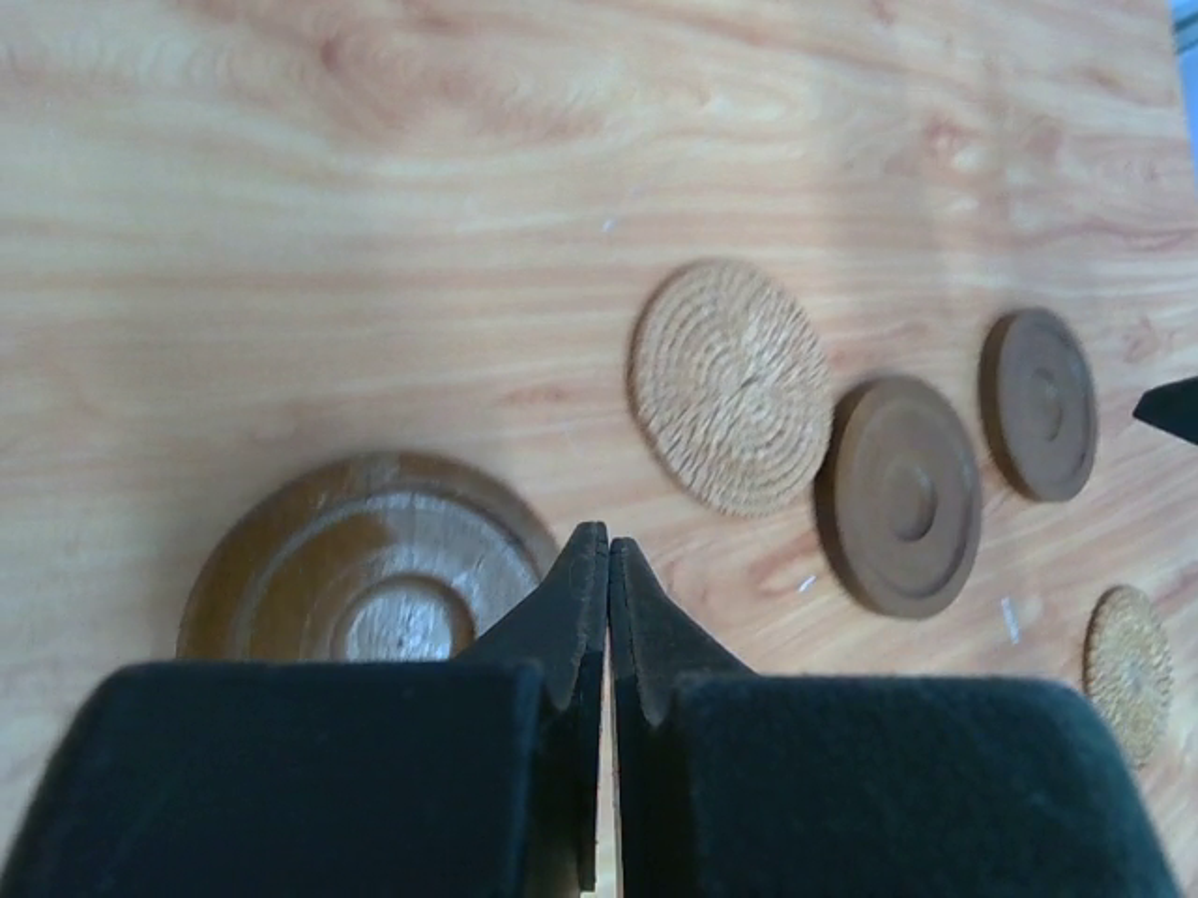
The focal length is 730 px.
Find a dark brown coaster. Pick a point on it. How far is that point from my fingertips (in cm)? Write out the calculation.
Where the fingertips would meet: pixel (606, 546), depth ~ 14.9 cm
Dark brown coaster: pixel (1037, 384), depth ~ 40.0 cm
Forward = object depth - fingertip depth = 40.0 - 14.9 = 25.1 cm
Right of the fingertips ~ 23.7 cm
Down from the fingertips ~ -5.8 cm
Total distance = sqrt(forward**2 + right**2 + down**2) = sqrt(25.1**2 + 23.7**2 + (-5.8)**2) = 35.0 cm
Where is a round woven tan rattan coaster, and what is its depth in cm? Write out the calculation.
Pixel: (730, 365)
Opposite edges: (674, 276), (792, 499)
Size in the image = sqrt((792 - 674)**2 + (499 - 276)**2) = 252 px
Physical size ~ 9.8 cm
Distance = focal length * physical size / size in the image = 730 * 9.8 / 252 = 28.4 cm
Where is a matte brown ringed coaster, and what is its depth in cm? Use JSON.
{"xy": [388, 556], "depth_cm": 20.2}
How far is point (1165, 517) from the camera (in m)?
0.497
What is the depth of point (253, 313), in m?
0.194
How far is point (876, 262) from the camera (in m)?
0.344
